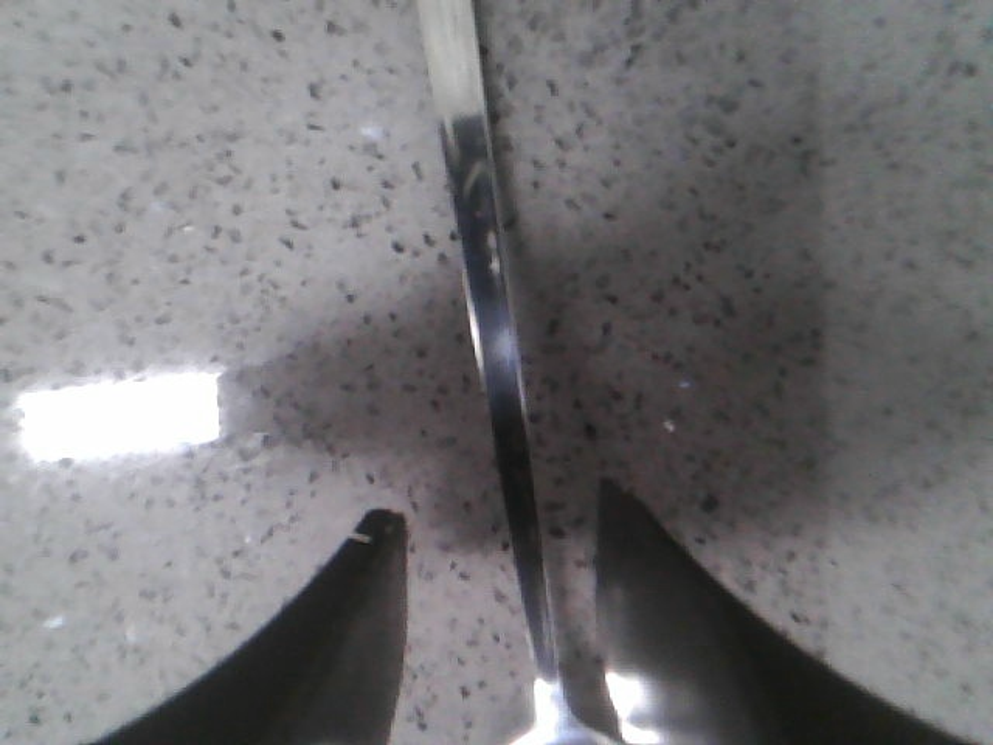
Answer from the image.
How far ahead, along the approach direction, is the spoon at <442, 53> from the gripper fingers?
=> roughly 0.036 m
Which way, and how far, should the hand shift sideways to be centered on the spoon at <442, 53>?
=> left: 0.011 m
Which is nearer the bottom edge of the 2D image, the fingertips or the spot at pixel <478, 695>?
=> the spot at pixel <478, 695>
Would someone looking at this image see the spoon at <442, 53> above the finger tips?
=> yes
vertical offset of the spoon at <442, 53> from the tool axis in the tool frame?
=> up: 0.073 m
